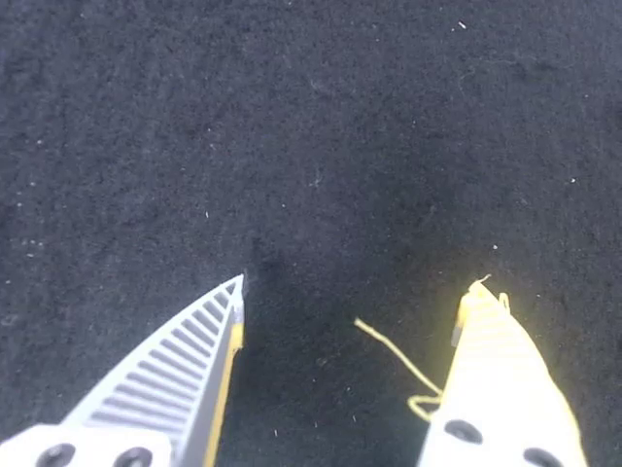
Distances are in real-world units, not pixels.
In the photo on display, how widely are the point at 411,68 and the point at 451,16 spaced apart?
0.035 meters

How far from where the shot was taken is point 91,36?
153 millimetres

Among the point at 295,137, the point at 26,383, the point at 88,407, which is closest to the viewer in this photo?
the point at 88,407

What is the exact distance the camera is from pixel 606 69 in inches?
8.49

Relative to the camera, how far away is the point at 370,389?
158mm

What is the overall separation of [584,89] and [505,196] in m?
0.073

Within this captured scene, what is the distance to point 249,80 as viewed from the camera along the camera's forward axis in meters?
0.166

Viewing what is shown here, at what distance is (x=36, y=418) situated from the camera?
0.129 metres

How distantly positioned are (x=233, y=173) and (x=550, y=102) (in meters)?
0.149

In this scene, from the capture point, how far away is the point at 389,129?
0.178 meters

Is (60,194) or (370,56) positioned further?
(370,56)

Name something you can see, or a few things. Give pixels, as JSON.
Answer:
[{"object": "loose yellow thread", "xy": [403, 359]}]

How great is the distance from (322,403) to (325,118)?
0.105 metres

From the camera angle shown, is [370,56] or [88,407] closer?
[88,407]

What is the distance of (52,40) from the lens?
149mm

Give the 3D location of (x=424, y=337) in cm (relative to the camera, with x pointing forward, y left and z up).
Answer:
(16.7, -4.7, -4.1)

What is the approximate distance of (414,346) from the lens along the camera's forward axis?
0.165 meters

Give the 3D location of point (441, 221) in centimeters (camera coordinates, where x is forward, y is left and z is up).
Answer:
(17.7, -5.7, 0.2)
